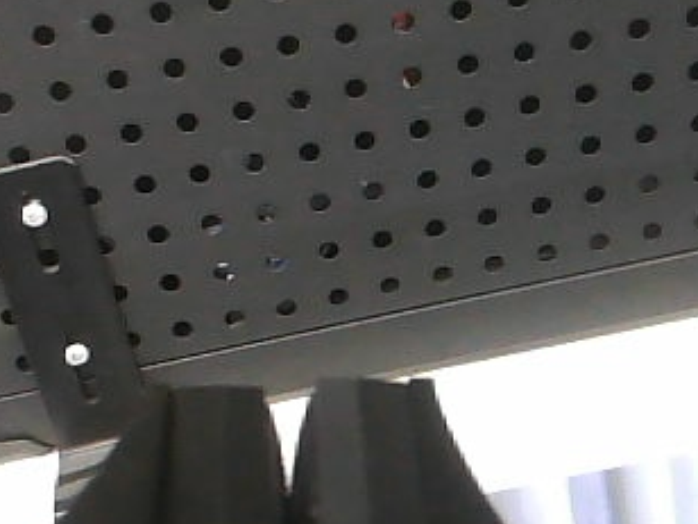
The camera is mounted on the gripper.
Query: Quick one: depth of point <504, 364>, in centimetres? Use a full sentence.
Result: The camera sees point <504, 364> at a depth of 34.8 cm.
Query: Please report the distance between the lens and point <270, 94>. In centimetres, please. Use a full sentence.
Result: From the lens, point <270, 94> is about 30.2 cm away.
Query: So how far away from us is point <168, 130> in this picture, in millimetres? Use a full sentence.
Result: Point <168, 130> has a depth from the camera of 303 mm.
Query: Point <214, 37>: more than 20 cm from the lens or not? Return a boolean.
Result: True
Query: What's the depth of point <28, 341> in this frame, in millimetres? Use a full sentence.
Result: In camera coordinates, point <28, 341> has a depth of 321 mm.
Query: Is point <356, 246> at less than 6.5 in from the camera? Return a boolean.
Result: False
